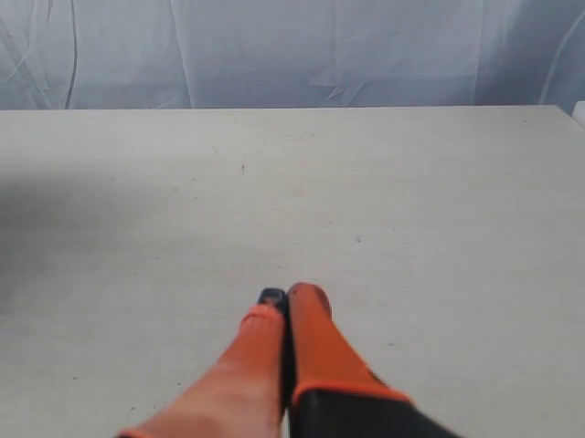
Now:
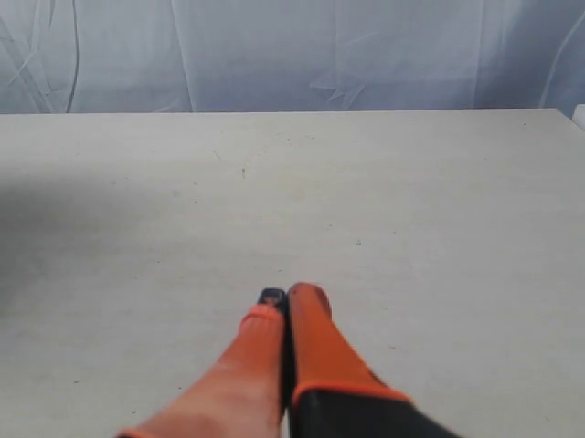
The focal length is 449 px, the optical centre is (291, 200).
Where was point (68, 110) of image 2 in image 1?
[66, 107]
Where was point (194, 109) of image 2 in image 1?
[193, 105]
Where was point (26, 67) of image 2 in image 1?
[25, 63]
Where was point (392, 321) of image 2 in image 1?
[392, 318]
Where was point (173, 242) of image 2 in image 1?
[172, 239]
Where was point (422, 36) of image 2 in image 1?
[422, 33]
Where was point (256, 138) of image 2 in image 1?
[255, 135]
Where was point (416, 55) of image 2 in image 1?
[416, 52]
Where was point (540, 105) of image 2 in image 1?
[540, 102]
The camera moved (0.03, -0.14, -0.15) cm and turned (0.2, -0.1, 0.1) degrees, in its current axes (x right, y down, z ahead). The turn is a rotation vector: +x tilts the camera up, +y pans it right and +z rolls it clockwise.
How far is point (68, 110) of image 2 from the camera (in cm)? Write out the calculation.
Match in image 1: (66, 107)
Lens distortion: small
Corrected for the turn = (66, 107) rotated by (-0.2, 0.1, -0.1) degrees = (67, 109)
Parallax in x = 67 - 68 = -1 px, too small to triangulate
Depth by eye ≈ 81.5 cm
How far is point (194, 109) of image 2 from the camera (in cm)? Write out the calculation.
Match in image 1: (193, 105)
Lens distortion: small
Corrected for the turn = (193, 105) rotated by (-0.2, 0.1, -0.1) degrees = (194, 107)
Parallax in y = 107 - 109 = -2 px, too small to triangulate
Depth by eye ≈ 79.0 cm
